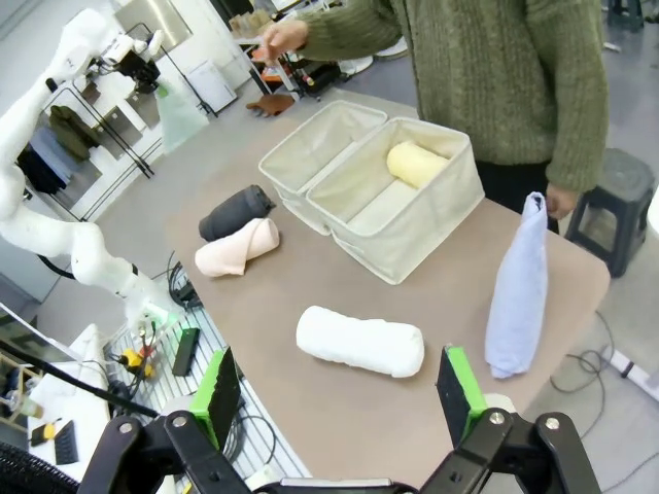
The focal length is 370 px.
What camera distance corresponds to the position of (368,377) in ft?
1.998

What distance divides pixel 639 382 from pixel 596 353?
0.228 meters

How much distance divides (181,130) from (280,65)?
2.570 metres

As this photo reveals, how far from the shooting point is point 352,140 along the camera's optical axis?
0.996 metres

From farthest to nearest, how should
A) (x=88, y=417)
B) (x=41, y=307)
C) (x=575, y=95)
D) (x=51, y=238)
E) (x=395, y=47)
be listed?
1. (x=41, y=307)
2. (x=395, y=47)
3. (x=88, y=417)
4. (x=51, y=238)
5. (x=575, y=95)

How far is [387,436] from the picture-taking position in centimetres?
53.4

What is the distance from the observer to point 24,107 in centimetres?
62.4

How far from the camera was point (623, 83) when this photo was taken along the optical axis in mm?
1791

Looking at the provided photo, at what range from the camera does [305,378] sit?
0.659 m

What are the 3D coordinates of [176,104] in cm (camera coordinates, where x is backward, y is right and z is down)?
(-90.3, -41.9, -41.5)

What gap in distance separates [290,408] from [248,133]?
3.165m

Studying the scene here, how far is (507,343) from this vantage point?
48.8 cm

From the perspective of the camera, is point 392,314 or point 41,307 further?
point 41,307

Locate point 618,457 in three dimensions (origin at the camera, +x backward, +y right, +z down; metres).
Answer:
(-0.906, 1.032, 0.720)

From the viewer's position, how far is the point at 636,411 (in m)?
0.958

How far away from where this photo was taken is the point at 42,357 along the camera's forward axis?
0.873m

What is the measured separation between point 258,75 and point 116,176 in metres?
2.099

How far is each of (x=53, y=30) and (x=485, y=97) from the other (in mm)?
4487

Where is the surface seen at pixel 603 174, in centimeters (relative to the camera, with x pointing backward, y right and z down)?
(-111.8, 102.6, -31.0)

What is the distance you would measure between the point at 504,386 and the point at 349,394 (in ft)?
0.835

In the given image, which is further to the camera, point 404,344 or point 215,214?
point 215,214

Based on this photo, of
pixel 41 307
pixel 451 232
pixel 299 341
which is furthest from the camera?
pixel 41 307

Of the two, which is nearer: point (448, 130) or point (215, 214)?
point (448, 130)
